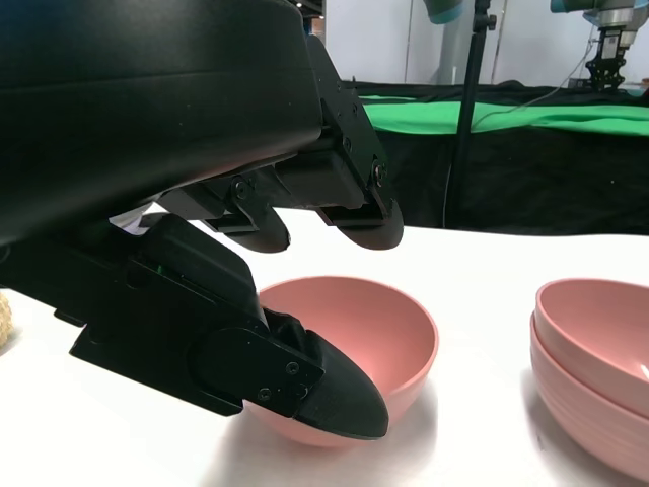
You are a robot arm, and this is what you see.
The surface at x=448, y=160 — depth (centimetres)?
Answer:
79.5 cm.
quick check: the surface at x=495, y=294 or the surface at x=403, y=186 closer to cam?
Answer:
The surface at x=495, y=294.
Depth estimate for the surface at x=473, y=112, please. Report lengths in centimetres.
Answer:
75.4 cm.
Is the surface at x=519, y=472 nearer to the point the photo was taken from than the surface at x=564, y=267?
Answer:
Yes.
How far does the camera sit from the surface at x=395, y=112 (centimetres)?
Answer:
78.4 cm.
